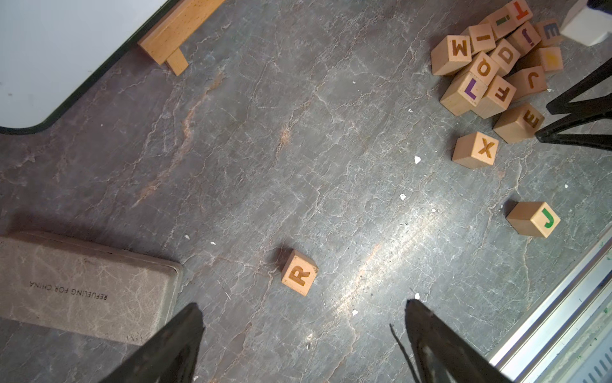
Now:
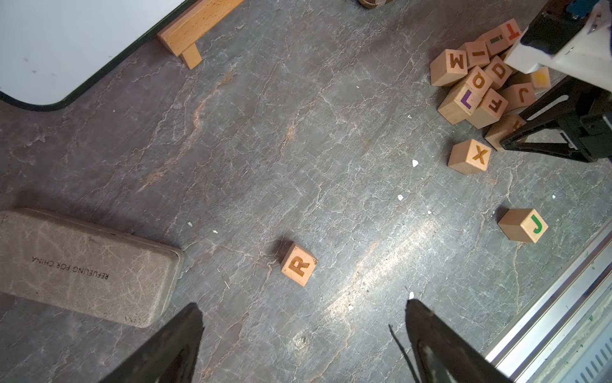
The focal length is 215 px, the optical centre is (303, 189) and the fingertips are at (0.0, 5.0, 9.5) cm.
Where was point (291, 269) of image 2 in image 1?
[291, 279]
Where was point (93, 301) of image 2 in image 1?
[93, 322]
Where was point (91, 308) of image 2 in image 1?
[92, 329]
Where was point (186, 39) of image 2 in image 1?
[168, 46]
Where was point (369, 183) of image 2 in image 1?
[370, 183]
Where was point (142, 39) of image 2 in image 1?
[120, 52]
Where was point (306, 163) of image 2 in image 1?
[303, 167]
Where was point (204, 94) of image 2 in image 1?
[193, 101]
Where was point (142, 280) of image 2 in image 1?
[141, 299]
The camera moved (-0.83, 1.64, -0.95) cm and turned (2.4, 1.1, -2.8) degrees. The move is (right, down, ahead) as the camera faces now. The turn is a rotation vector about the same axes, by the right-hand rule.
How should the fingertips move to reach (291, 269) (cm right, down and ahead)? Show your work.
Match in image 1: (291, 279)
Lens distortion: small
With the camera's turn undone = (291, 279) rotated by (-2.4, -1.1, 2.8) degrees = (282, 289)
Parallax in y = 289 - 269 = 20 px
Pixels from centre = 289 - 189 = 100 px
Depth = (focal length * move down - pixels from centre * move ahead) / parallax = (215 * 1.64 - 100 * (-0.95)) / 20 = (352.6 - (-95)) / 20 = 447.6 / 20 = 22.4 cm
Right of the camera ≈ -1.3 cm
Down from the camera ≈ 7.7 cm
From the fingertips = (right, down, depth) - fingertips = (-1.3, 7.7, 22.4) - (0.0, 5.0, 9.5) = (-1.3, 2.7, 12.9) cm
Between the fingers? no
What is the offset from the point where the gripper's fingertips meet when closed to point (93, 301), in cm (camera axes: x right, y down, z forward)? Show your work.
Match in image 1: (93, 322)
Lens distortion: small
With the camera's turn undone = (93, 322) rotated by (-2.4, -1.1, 2.8) degrees = (72, 326)
Parallax in y = 326 - 301 = 25 px
Pixels from centre = 326 - 189 = 137 px
Depth = (focal length * move down - pixels from centre * move ahead) / parallax = (215 * 1.64 - 137 * (-0.95)) / 25 = (352.6 - (-130.15)) / 25 = 482.75 / 25 = 19.3 cm
Right of the camera ≈ -19.0 cm
Down from the camera ≈ 9.4 cm
From the fingertips = (right, down, depth) - fingertips = (-19.0, 9.4, 19.3) - (0.0, 5.0, 9.5) = (-19.0, 4.4, 9.8) cm
Between the fingers? no
